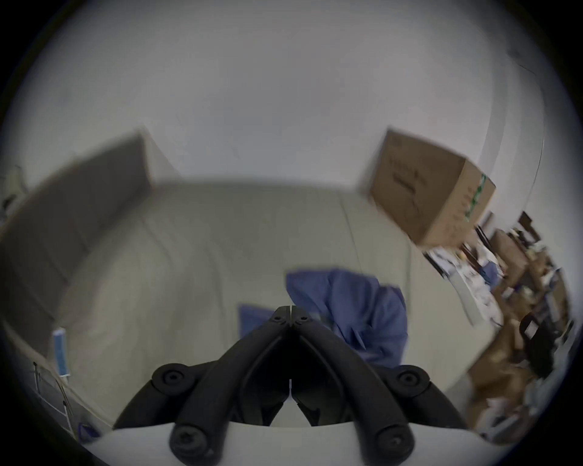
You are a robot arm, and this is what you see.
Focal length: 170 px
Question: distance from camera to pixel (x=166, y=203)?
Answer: Approximately 66.2 cm.

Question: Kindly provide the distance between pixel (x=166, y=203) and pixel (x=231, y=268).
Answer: I get 52.2 cm.

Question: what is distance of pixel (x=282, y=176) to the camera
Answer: Estimated at 101.5 cm.

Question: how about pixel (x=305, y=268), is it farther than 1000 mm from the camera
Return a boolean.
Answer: false

